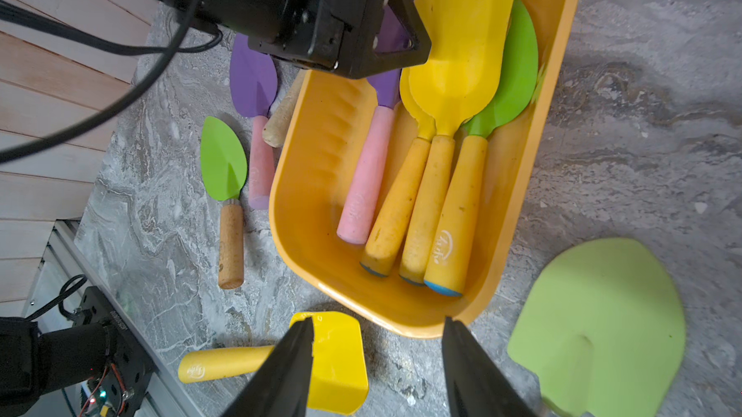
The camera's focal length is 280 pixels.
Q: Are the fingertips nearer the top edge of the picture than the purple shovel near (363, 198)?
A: no
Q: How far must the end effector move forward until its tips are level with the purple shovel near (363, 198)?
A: approx. 12.4cm
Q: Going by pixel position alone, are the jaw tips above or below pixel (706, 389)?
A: above
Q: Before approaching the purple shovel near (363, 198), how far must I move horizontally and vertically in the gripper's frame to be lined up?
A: left 1.4cm / down 2.2cm
